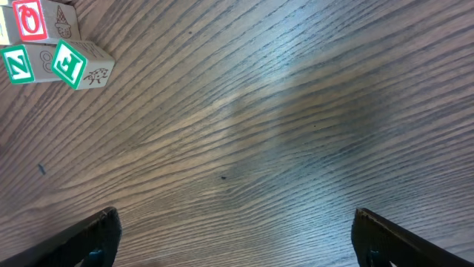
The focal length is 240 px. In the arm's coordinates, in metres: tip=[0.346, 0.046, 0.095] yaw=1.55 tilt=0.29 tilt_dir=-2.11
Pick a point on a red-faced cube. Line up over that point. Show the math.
Red-faced cube: at (47, 18)
Spot straight below the gripper: (268, 140)
Error right in the picture ≈ -0.173 m
Error up in the picture ≈ 0.092 m
Picture right, in the arm's axes = (cos(yaw), sin(yaw)) = (cos(1.55), sin(1.55)) = (0.021, 1.000)
Picture up, in the arm's axes = (-sin(yaw), cos(yaw)) = (-1.000, 0.021)
Move = error right · picture right + error up · picture up = -0.173 · (0.021, 1.000) + 0.092 · (-1.000, 0.021) = (-0.096, -0.171) m
New position = tip + move = (0.346, 0.046) + (-0.096, -0.171) = (0.250, -0.125) m
Length of the move = √((-0.096)² + (-0.171)²) = 0.196 m
Lined up before the move (within 0.02 m)? 0.196 ≥ 0.02, so no
